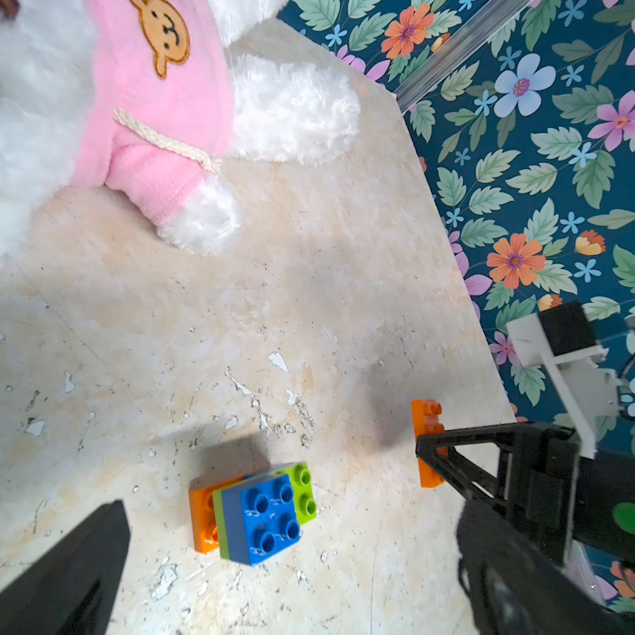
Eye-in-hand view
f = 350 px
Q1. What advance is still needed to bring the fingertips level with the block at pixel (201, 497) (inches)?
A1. 3.2 in

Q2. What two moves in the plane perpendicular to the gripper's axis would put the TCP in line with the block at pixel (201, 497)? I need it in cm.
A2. left: 5.7 cm / down: 9.3 cm

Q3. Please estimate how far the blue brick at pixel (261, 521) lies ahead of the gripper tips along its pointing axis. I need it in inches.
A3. 2.1 in

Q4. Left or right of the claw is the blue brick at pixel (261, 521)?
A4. left

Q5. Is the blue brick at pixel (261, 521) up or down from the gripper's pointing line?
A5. down

